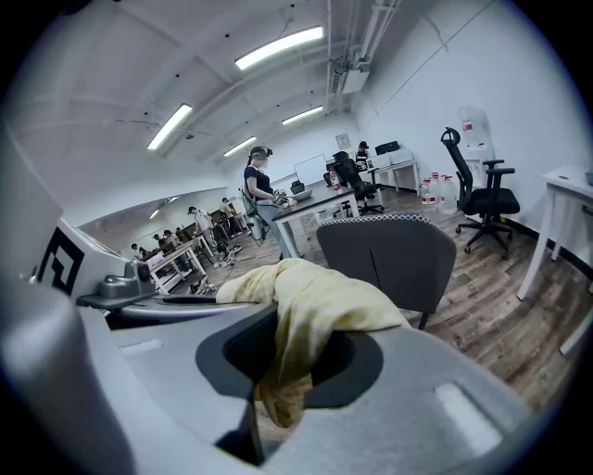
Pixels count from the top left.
Find the depth of point column 378, row 272. No need to be exact.
Answer: About 0.3 meters.
Length of the straight line joining point column 216, row 254 and point column 378, row 272? No need to be exact.
Answer: About 4.2 meters.
Can you measure point column 228, row 261 to point column 318, row 131? No need to be exact.
Answer: About 5.0 meters.
I want the one farther from the camera, point column 267, row 143 or point column 287, row 243.
Answer: Point column 267, row 143.
What depth does the camera see point column 318, row 131 at? No need to be exact.
Answer: About 4.3 meters.
Measure point column 267, row 143 to point column 287, row 243, straight line. No need to be exact.
Answer: About 4.8 meters.
I need to know which is nearer the camera, point column 228, row 261 or point column 216, row 254.
Answer: Point column 228, row 261.
